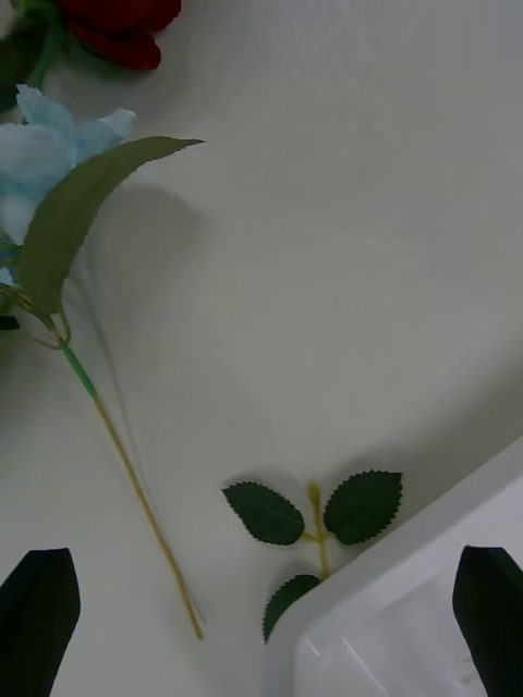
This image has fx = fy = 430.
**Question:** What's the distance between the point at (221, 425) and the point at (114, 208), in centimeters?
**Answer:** 13.5 cm

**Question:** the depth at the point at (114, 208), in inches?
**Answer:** 9.4 in

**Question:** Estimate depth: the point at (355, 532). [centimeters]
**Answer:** 21.1 cm

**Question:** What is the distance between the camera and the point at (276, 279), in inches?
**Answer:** 8.7 in

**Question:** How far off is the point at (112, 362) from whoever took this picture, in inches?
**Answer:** 9.5 in

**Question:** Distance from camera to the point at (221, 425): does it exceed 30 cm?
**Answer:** nope

